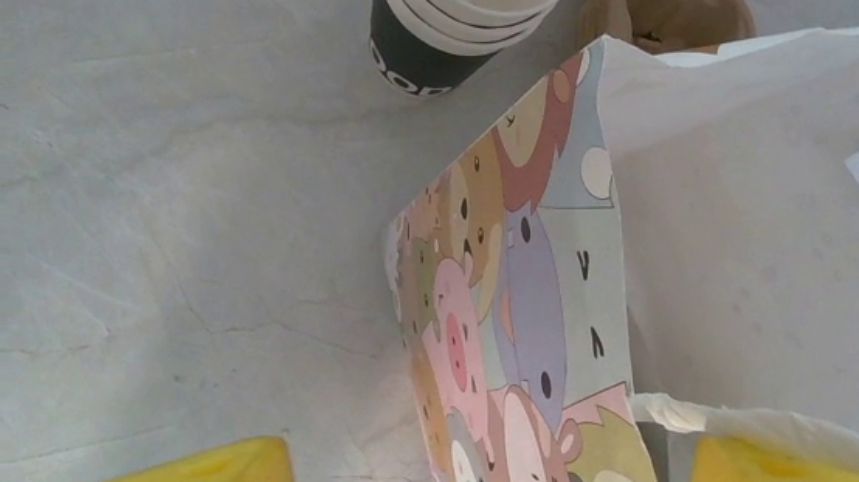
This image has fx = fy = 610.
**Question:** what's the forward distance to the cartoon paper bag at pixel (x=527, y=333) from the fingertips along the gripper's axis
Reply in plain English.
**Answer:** The remaining forward travel before the fingers are even with the cartoon paper bag at pixel (x=527, y=333) is 5.7 cm.

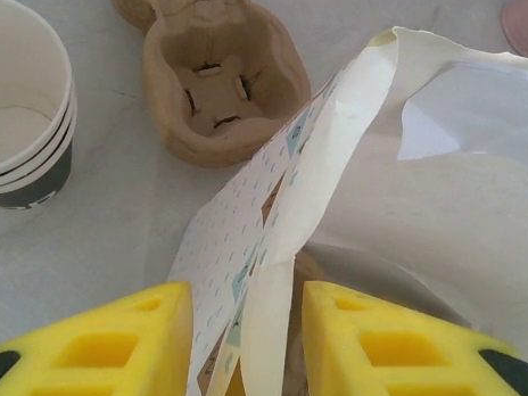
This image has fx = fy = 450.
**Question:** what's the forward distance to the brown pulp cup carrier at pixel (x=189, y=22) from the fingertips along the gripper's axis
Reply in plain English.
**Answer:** The remaining forward travel before the fingers are even with the brown pulp cup carrier at pixel (x=189, y=22) is 23.9 cm.

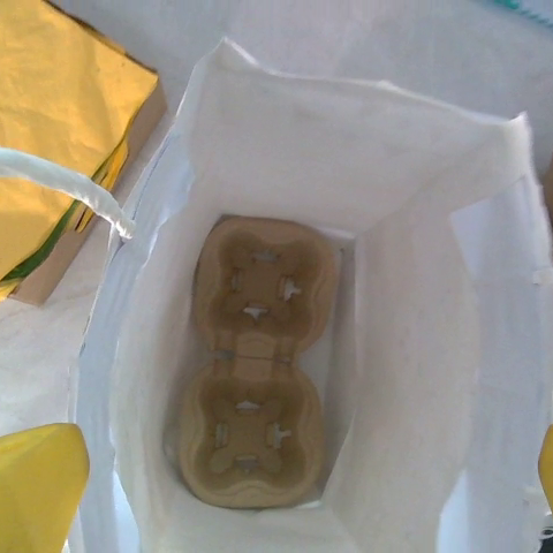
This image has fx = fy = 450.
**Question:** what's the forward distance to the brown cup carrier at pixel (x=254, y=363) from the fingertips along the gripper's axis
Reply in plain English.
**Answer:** The remaining forward travel before the fingers are even with the brown cup carrier at pixel (x=254, y=363) is 22.4 cm.

